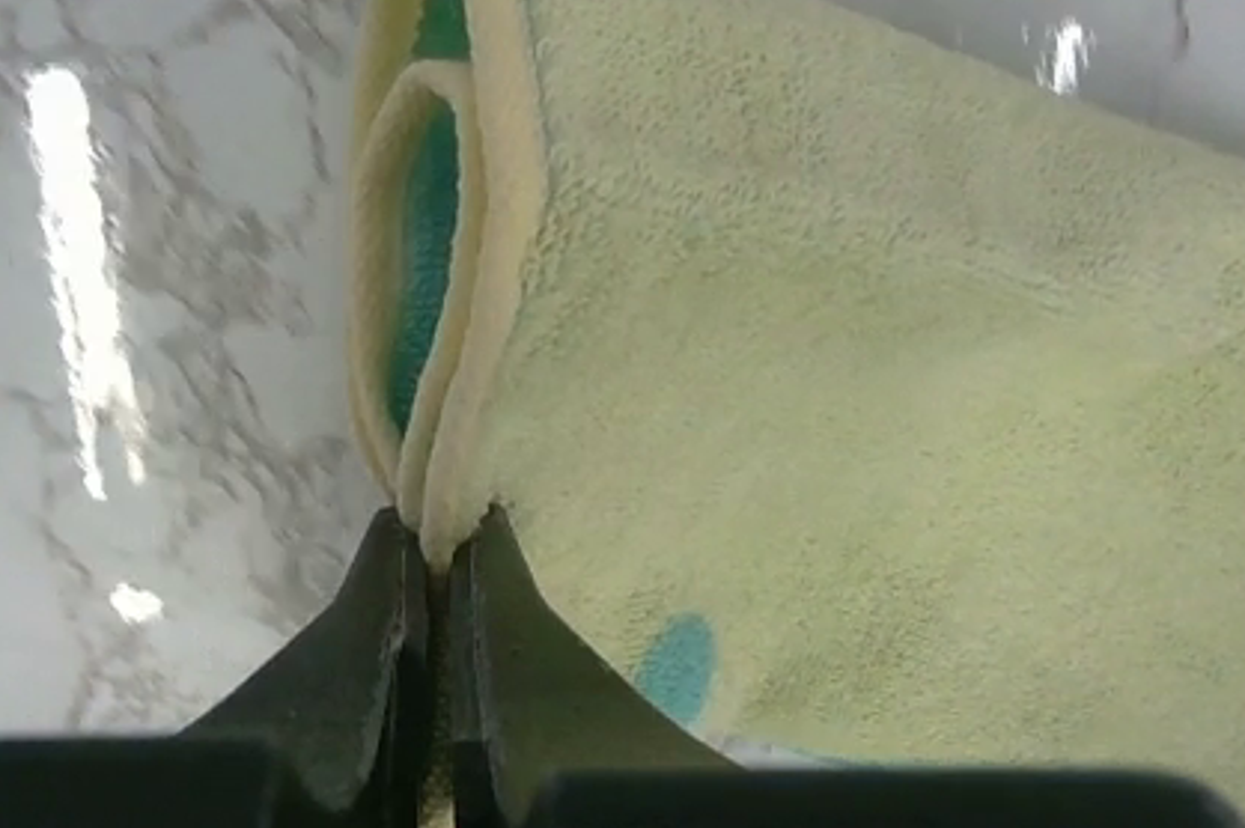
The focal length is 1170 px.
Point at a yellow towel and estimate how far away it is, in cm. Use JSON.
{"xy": [924, 412], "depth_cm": 18.2}
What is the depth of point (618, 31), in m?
0.136
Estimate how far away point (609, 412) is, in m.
0.150
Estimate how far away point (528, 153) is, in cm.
12.7
